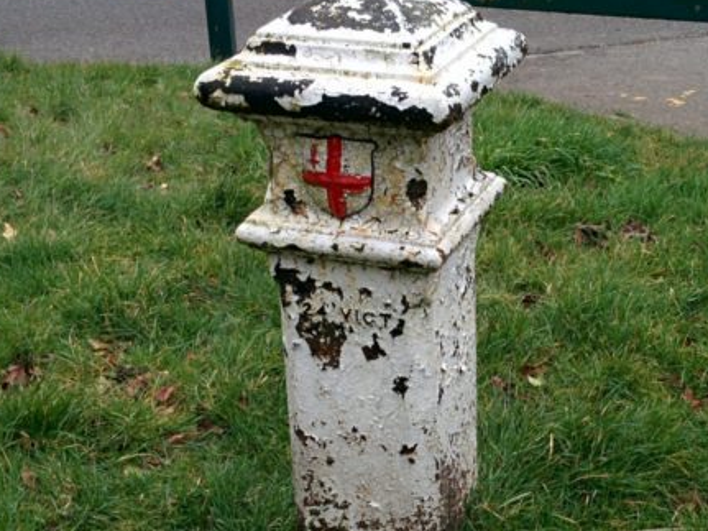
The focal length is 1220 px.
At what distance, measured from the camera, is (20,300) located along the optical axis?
399 cm

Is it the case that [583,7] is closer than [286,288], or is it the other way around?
[286,288]

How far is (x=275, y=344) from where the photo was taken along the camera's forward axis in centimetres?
363

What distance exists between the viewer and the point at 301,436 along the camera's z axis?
261 cm

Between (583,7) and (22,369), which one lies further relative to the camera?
(583,7)

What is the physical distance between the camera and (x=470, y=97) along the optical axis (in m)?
2.22

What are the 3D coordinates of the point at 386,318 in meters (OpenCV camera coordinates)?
(0.06, 0.10, 2.39)

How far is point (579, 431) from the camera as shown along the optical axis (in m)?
3.07

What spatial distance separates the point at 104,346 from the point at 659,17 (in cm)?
236

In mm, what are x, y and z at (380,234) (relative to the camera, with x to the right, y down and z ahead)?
(50, -58, 2294)

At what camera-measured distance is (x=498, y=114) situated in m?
5.48

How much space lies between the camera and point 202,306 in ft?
12.9

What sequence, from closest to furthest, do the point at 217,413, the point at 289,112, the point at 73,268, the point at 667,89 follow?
1. the point at 289,112
2. the point at 217,413
3. the point at 73,268
4. the point at 667,89

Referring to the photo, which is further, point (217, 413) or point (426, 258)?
point (217, 413)

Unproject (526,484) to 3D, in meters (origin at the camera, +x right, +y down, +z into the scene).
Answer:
(0.42, 0.53, 2.90)

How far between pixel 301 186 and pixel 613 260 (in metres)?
2.02

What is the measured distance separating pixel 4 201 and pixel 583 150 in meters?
2.31

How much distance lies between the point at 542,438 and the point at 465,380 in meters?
0.54

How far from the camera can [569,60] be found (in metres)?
7.45

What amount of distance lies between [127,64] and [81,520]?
4.40 m

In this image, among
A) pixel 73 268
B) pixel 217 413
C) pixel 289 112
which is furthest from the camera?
pixel 73 268

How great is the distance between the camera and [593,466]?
298cm

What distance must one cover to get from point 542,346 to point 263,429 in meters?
0.90
